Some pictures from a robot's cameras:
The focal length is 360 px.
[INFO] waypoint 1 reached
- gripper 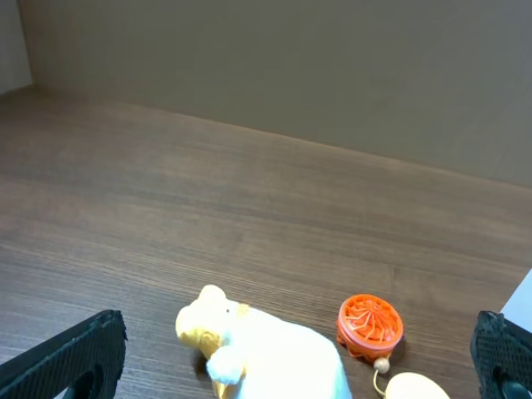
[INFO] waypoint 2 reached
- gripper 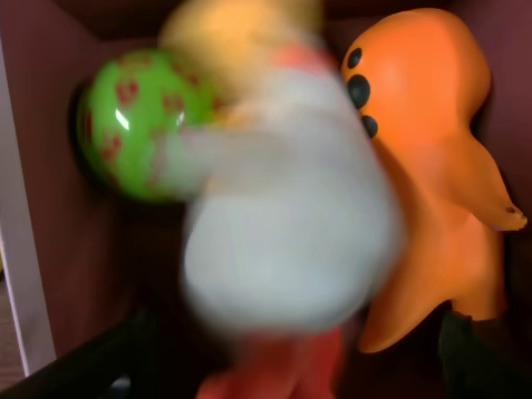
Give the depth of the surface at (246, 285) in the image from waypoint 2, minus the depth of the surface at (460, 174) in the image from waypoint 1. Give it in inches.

-18.5 inches

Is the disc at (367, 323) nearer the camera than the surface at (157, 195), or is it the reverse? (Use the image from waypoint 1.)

the disc at (367, 323)

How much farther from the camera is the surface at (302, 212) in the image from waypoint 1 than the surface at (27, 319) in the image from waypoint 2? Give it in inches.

12.7 inches

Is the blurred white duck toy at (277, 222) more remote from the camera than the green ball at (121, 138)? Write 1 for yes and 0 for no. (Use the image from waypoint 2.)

0

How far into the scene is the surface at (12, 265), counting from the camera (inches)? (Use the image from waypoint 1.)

about 12.9 inches

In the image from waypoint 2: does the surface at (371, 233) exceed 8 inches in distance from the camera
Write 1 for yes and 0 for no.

0

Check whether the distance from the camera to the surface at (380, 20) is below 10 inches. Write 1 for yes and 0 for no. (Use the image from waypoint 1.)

0

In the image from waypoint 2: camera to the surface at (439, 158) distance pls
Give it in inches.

about 5.4 inches

